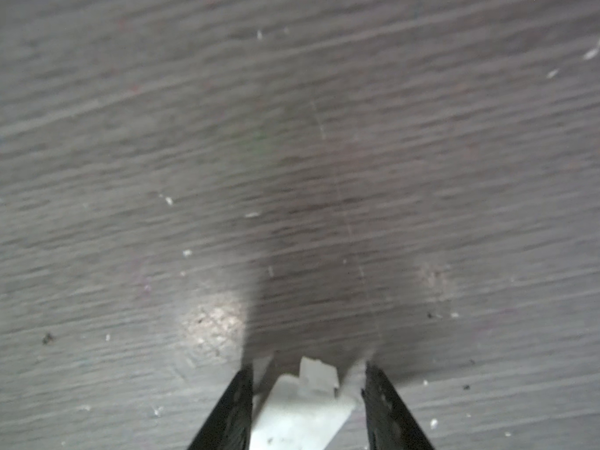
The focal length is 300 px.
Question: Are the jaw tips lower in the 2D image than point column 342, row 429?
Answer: no

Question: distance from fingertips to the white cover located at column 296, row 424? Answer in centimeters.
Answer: 1.4

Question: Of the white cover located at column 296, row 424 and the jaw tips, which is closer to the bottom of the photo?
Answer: the white cover located at column 296, row 424

